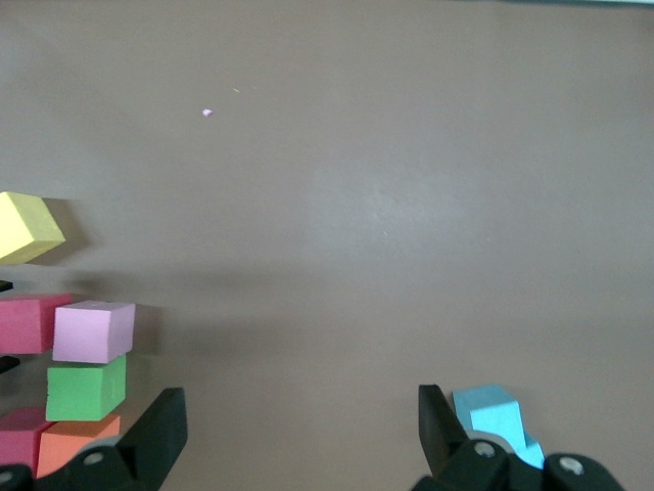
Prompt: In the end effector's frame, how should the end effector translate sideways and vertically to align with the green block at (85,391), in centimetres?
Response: 25.8 left, 13.1 down

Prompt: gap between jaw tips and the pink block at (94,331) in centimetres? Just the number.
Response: 36.7

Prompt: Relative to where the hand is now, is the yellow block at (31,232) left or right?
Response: left

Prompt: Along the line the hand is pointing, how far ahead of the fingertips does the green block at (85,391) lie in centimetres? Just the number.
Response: 26.0

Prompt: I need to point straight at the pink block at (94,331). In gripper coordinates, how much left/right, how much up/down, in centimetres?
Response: 24.6 left, 6.4 down

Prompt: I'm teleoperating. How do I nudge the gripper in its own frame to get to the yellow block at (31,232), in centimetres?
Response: 31.8 left, 4.4 up, 28.2 forward

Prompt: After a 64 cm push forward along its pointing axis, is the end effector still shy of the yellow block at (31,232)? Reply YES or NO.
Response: NO.

